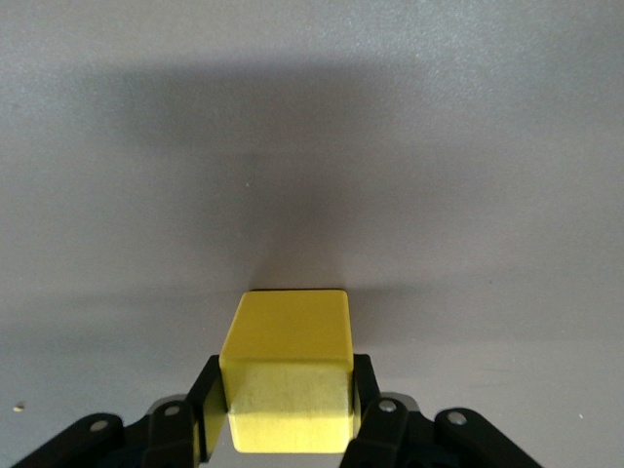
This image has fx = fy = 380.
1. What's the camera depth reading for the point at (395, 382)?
Approx. 7.7 inches
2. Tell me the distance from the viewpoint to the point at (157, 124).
Approx. 6.0 inches
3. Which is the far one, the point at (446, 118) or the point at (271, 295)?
The point at (271, 295)
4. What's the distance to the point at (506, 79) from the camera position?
Approx. 5.5 inches
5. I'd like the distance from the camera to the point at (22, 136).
Approx. 6.2 inches
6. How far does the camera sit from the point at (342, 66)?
Approx. 5.5 inches
